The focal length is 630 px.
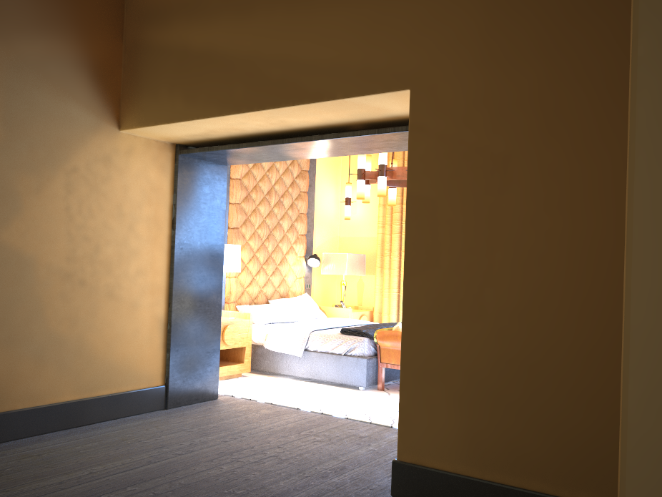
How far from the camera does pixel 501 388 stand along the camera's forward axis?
10.1 ft

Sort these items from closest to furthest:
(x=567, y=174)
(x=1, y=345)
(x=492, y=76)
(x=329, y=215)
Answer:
(x=567, y=174) < (x=492, y=76) < (x=1, y=345) < (x=329, y=215)

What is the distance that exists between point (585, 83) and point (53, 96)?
3.45 metres

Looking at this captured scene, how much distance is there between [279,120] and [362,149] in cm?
73

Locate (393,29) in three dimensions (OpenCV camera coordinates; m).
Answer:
(0.35, -1.22, 3.53)

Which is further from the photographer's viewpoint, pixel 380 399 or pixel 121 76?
pixel 380 399

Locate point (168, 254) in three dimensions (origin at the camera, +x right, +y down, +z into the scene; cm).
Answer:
(-135, 5, 527)

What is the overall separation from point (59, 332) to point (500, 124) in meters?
3.28

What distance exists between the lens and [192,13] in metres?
4.47

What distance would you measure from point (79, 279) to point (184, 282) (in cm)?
96

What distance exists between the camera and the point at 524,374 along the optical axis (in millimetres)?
3020

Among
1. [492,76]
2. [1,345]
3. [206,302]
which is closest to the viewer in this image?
[492,76]

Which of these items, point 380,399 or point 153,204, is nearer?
point 153,204

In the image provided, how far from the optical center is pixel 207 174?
557 cm

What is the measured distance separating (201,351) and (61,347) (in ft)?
4.32

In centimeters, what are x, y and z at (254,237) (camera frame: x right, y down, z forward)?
(-93, -13, 781)

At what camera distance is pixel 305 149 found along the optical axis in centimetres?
485

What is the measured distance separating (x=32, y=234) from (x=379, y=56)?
2.60m

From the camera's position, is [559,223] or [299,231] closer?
[559,223]

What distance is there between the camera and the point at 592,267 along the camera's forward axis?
2869 millimetres

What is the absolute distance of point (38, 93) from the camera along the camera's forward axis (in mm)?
4339

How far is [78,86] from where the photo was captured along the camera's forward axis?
4580 mm

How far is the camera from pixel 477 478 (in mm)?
3125
